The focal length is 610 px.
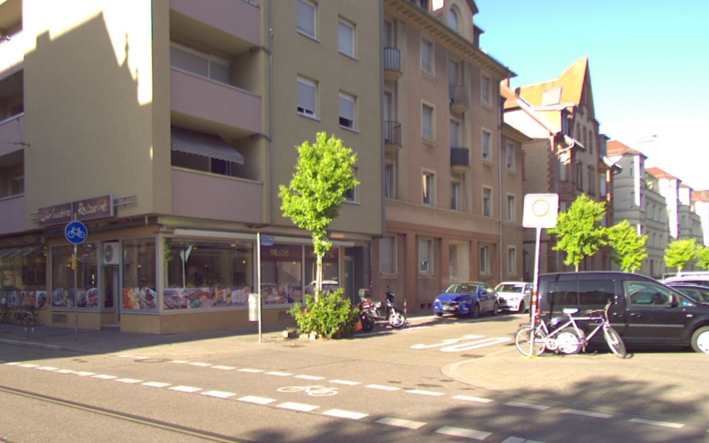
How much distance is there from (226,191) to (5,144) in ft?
31.6

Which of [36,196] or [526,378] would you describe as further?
[36,196]

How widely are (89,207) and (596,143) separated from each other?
48.4 m

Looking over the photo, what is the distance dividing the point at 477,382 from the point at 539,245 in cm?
3862

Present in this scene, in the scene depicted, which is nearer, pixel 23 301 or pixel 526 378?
pixel 526 378

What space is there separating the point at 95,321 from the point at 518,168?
97.9ft

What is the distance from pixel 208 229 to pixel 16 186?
1104 centimetres

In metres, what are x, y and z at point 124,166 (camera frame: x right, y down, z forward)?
(-6.46, -1.51, 16.70)

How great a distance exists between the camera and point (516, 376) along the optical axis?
32.9 feet

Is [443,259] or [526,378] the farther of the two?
[443,259]

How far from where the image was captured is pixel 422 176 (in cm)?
2986

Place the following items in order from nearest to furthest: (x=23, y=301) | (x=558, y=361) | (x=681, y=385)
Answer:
(x=681, y=385)
(x=558, y=361)
(x=23, y=301)

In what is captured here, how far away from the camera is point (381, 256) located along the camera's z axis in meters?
26.9

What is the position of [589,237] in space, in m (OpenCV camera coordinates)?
(13.29, 0.97, 36.51)

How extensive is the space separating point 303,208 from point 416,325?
6.72m

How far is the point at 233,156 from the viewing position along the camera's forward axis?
18.6 meters

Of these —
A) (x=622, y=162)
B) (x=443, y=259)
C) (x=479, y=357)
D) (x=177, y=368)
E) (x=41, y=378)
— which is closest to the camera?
(x=41, y=378)

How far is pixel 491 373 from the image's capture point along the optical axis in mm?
10274

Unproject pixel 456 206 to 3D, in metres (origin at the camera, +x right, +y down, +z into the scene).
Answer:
(5.47, -0.72, 33.93)

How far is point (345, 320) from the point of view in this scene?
16.6 meters

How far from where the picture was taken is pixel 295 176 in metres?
20.9

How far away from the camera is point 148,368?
10.3 m

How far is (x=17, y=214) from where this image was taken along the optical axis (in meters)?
20.6
